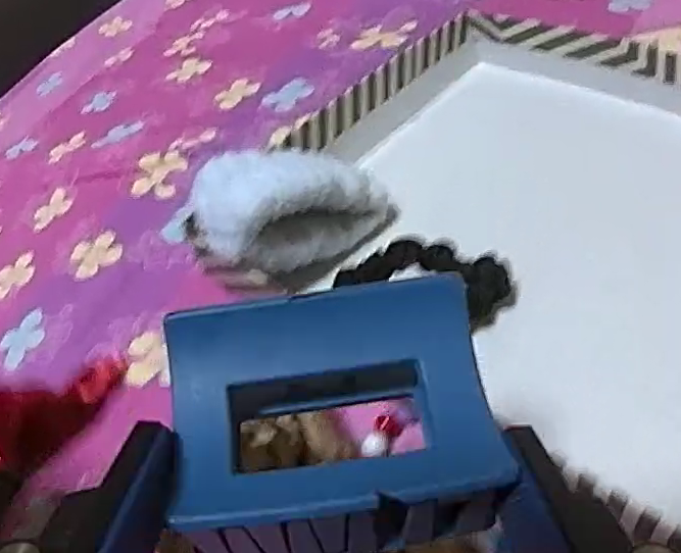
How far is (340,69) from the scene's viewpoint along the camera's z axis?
17.10 inches

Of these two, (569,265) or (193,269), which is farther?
(193,269)

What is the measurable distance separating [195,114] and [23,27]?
955mm

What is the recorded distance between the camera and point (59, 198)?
0.44m

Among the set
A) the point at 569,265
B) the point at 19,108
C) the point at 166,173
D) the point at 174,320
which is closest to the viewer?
the point at 174,320

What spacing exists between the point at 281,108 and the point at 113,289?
0.17 metres

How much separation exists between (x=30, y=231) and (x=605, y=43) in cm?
40.2

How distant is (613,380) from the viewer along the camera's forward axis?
0.21 m

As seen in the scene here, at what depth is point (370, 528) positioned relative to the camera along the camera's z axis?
109mm

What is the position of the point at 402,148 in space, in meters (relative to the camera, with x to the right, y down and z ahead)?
(0.034, -0.070, 0.338)

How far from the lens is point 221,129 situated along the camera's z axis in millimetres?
425

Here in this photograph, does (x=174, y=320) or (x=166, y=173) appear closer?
(x=174, y=320)

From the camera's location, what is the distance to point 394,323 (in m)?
0.13

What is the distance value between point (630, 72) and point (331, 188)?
182 mm

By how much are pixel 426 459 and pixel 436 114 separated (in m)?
0.28

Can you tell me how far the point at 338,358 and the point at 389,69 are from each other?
9.87 inches

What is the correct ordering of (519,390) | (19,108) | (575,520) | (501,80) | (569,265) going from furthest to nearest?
(19,108), (501,80), (569,265), (519,390), (575,520)

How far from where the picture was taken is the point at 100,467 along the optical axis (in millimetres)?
258

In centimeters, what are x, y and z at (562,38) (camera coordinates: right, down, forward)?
(12.6, -13.5, 32.1)

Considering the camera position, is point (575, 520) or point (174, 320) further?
point (174, 320)

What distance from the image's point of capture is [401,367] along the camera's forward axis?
12.4cm

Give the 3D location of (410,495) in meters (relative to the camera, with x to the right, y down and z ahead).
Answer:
(0.012, 0.038, 0.104)

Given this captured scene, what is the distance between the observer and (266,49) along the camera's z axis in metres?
0.50
